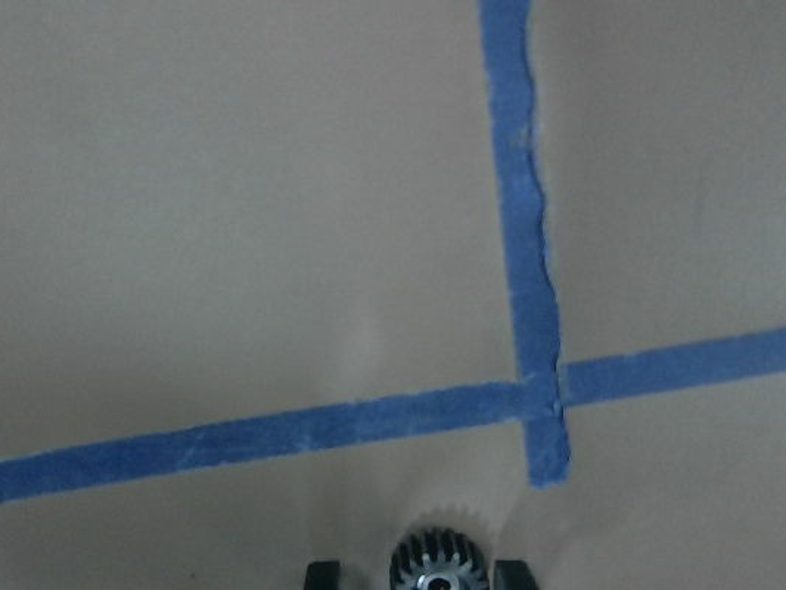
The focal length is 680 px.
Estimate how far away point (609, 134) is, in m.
0.134
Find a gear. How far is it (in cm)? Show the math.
Location: (440, 589)
Edge pixels: (392, 588), (487, 576)
Size in pixels = √((487 - 392)² + (588 - 576)²) = 96 px
Real size ≈ 2.2 cm
Distance = focal length · real size / size in pixels = 680 · 2.2 / 96 = 15.6 cm
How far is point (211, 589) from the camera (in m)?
0.159
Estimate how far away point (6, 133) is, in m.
0.132
